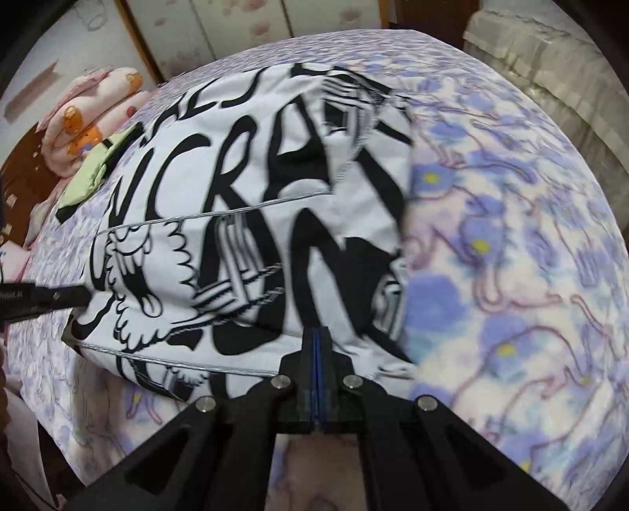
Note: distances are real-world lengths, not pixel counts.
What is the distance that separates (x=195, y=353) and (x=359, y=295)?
0.365 feet

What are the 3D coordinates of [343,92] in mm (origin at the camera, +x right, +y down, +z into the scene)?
(24, -158, 171)

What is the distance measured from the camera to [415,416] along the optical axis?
60 millimetres

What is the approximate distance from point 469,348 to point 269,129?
216 millimetres

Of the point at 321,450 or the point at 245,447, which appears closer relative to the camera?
the point at 245,447

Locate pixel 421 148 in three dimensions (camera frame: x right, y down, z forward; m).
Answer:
(0.106, -0.122, 0.204)

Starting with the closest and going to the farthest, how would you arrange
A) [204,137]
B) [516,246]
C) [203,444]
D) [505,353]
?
1. [203,444]
2. [505,353]
3. [516,246]
4. [204,137]

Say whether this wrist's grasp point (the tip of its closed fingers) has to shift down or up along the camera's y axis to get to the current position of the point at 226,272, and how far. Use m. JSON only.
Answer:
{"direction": "up", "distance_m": 0.034}

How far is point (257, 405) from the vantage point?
64mm

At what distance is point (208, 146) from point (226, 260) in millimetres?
109

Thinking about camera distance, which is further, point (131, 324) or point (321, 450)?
point (131, 324)

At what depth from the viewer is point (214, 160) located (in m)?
0.170

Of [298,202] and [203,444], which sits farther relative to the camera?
[298,202]

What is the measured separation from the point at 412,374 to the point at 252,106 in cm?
24.3

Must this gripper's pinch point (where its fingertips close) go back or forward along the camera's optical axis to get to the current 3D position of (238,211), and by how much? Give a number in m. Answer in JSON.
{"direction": "forward", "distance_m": 0.025}

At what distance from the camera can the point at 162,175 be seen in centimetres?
17.1

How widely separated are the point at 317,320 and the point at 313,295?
0.015m

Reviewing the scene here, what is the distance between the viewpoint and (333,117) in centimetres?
16.6

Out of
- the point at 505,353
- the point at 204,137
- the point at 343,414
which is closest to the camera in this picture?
the point at 343,414

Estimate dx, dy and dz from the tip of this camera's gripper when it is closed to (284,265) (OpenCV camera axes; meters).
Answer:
(-0.020, -0.039, 0.018)

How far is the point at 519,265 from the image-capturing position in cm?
13.7

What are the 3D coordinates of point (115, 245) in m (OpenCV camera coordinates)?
(-0.177, -0.021, 0.158)

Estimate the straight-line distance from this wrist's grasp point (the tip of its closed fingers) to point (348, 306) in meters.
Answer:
0.025

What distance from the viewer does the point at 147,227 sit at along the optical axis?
0.521ft

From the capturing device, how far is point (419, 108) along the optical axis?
24.3 cm

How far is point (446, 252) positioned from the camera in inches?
6.15

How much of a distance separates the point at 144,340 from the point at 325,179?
0.181 meters
